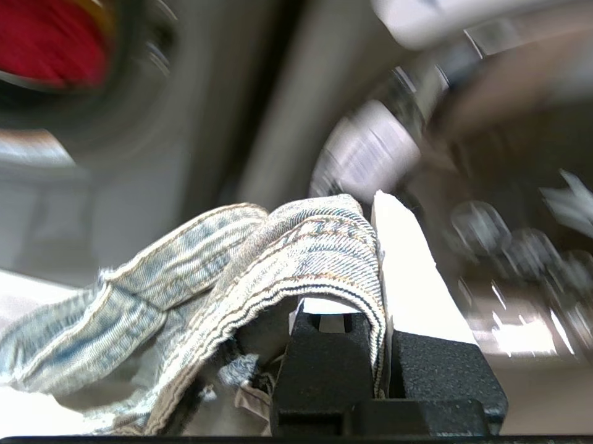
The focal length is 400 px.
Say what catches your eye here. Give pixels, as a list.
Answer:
- striped grey-beige garment (298, 246)

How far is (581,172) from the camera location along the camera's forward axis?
1.180ft

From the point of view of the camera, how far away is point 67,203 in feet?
1.884

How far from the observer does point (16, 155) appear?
542 mm

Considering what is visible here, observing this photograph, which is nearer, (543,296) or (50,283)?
(543,296)

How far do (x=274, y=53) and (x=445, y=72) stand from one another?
0.586 ft

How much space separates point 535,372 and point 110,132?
737mm

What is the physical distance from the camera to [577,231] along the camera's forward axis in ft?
1.344

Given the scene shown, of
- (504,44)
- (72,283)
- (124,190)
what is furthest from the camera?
(72,283)

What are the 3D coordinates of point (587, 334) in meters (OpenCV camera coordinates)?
(0.418, 0.162, 0.532)

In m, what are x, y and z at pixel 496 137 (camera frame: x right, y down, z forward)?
(0.184, -0.078, 0.350)

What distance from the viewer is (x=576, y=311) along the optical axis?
0.503 meters

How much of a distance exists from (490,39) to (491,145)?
3.97 inches

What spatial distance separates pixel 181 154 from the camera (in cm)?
48.5

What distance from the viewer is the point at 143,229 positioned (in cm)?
60.1

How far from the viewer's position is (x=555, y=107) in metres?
0.319

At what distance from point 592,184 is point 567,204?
3.1 centimetres

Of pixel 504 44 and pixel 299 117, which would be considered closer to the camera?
pixel 504 44
